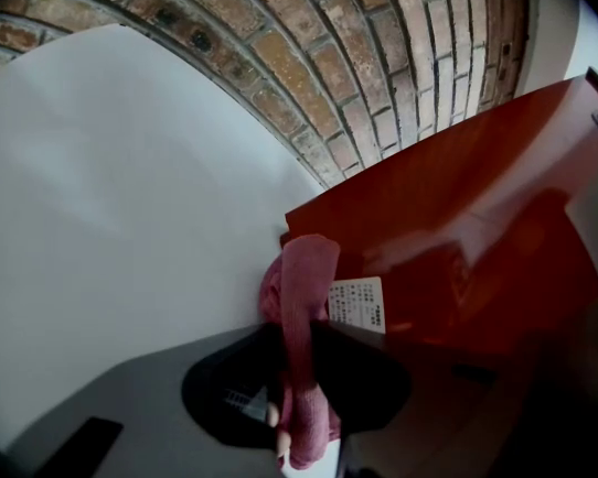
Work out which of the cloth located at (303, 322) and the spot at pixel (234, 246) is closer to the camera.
the cloth located at (303, 322)

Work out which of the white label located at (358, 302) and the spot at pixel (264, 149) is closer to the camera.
the white label located at (358, 302)

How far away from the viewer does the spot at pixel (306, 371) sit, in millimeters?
85mm

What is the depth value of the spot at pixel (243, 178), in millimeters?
158mm

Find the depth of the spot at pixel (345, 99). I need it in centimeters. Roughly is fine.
25cm

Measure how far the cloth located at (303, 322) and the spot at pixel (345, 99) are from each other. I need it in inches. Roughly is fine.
14in

